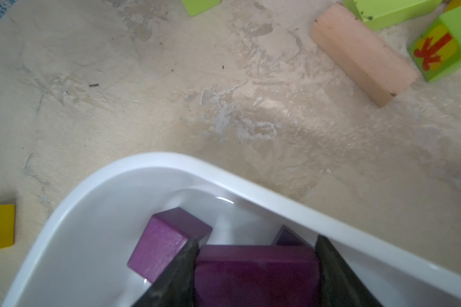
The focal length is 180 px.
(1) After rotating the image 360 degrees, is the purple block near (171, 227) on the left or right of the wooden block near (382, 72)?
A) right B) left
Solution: B
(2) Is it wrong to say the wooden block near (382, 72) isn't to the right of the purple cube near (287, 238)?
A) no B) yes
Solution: B
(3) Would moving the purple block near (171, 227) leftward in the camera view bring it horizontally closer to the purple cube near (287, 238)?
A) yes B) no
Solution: B
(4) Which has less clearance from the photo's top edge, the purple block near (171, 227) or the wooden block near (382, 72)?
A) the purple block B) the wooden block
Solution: B
